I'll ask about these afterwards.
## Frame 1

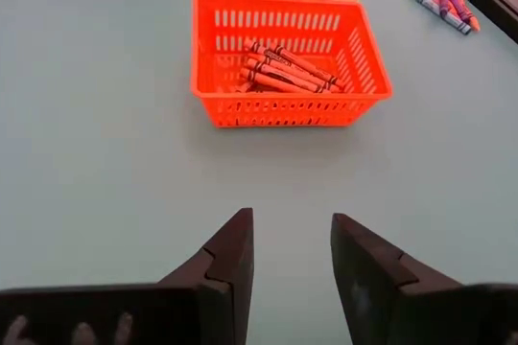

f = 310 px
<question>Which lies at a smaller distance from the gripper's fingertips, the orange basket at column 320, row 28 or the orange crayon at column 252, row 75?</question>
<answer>orange crayon</answer>
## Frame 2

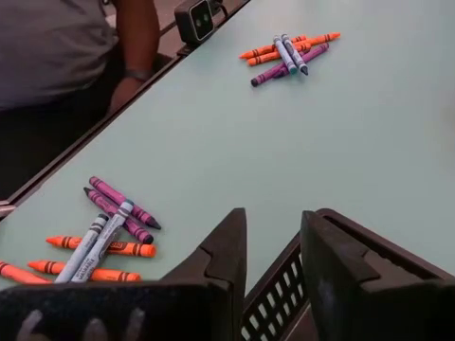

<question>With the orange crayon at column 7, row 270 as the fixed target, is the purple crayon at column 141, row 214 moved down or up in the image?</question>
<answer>down</answer>
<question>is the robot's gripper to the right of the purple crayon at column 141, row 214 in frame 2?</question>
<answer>Yes.</answer>
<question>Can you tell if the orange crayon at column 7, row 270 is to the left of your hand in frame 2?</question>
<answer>Yes.</answer>
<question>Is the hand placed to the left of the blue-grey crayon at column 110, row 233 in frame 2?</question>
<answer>No.</answer>
